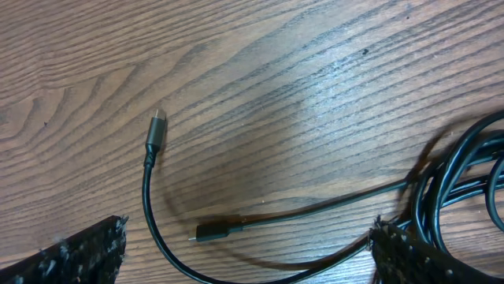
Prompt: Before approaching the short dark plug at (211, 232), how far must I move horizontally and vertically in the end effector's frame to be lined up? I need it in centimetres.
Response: left: 3.0 cm, down: 7.1 cm

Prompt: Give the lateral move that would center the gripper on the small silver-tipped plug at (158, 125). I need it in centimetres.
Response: left: 7.0 cm

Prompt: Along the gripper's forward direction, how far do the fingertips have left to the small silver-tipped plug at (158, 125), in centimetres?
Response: 10.6 cm

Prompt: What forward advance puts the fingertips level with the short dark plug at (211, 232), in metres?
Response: 0.070 m

